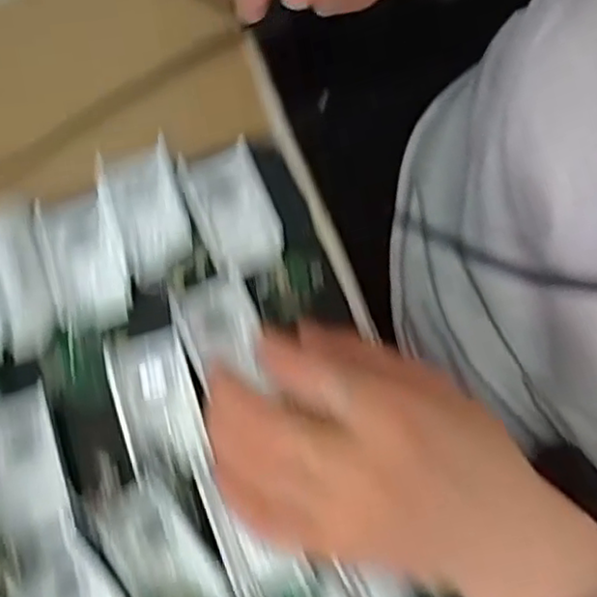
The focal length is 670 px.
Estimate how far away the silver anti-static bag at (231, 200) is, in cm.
32.9
